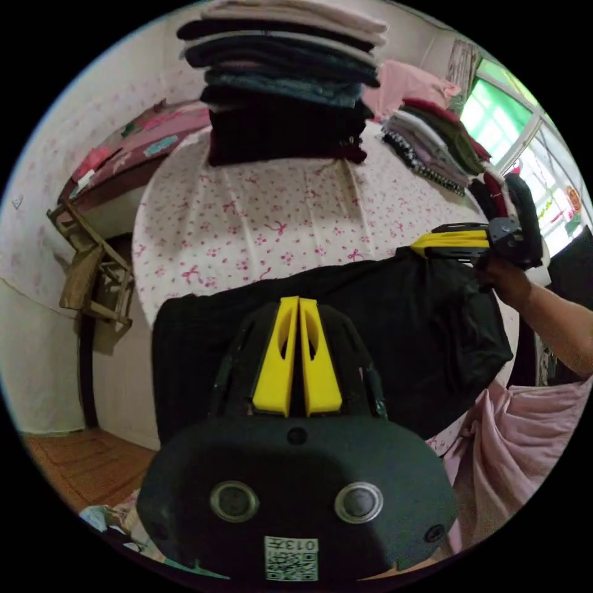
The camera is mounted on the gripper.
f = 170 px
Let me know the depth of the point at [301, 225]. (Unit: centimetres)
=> The camera is 30.8 cm from the point at [301, 225].
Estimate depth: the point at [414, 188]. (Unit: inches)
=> Roughly 17.1 in from the viewpoint.
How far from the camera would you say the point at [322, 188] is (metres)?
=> Around 0.351 m.
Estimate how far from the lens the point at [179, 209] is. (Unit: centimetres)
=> The point at [179, 209] sits about 29.5 cm away.
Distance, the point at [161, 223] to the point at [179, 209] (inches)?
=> My estimate is 2.0 in.
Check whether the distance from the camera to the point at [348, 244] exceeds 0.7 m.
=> No
